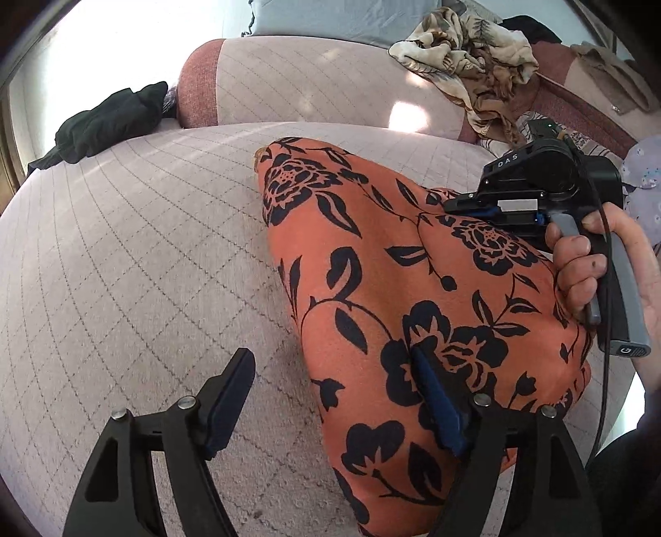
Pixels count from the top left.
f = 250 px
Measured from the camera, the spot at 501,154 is 51 centimetres away.
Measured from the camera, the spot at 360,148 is 36 centimetres away.
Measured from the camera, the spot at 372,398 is 9 centimetres away.
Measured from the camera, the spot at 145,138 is 34 centimetres away.
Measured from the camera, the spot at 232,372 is 9 centimetres away.
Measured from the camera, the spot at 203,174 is 26 centimetres away.
